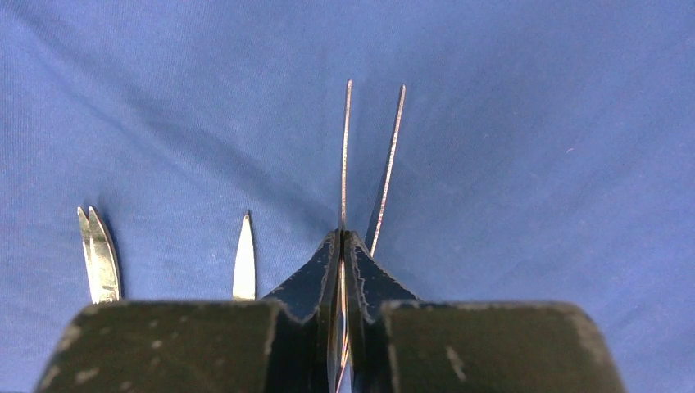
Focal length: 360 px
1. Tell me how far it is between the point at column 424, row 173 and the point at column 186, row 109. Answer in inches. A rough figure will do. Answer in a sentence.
Measured point to point, the point at column 424, row 173 and the point at column 186, row 109 are 4 inches apart.
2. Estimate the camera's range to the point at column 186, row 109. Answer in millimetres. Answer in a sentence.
Along the camera's viewing axis, the point at column 186, row 109 is 141 millimetres out.
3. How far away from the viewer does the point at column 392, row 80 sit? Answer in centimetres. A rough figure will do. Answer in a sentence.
The estimated depth of the point at column 392, row 80 from the camera is 14 centimetres.
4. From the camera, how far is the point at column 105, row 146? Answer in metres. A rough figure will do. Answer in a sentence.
In camera coordinates, the point at column 105, row 146 has a depth of 0.14 metres.
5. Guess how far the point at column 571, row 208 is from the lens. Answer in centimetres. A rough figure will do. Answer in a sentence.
In camera coordinates, the point at column 571, row 208 has a depth of 17 centimetres.
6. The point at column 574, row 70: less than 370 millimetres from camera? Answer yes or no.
Yes.
